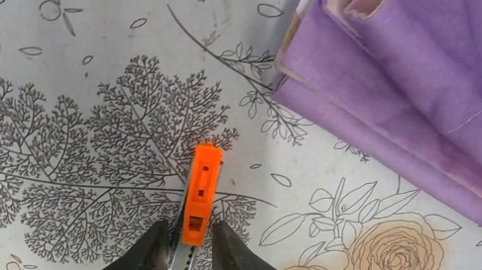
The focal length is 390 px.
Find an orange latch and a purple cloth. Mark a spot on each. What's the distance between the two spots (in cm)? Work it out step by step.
Orange latch: at (206, 162), depth ≈ 13.6 cm
Purple cloth: at (405, 78), depth ≈ 11.0 cm
Gap across the image ≈ 6.0 cm
Depth gap = 13.6 - 11.0 = 2.6 cm
Total distance = √(gap across the image² + depth gap²) = √(6.0² + 2.6²) = 6.5 cm
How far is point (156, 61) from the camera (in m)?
0.133
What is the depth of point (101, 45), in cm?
13.1
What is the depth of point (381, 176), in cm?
14.5
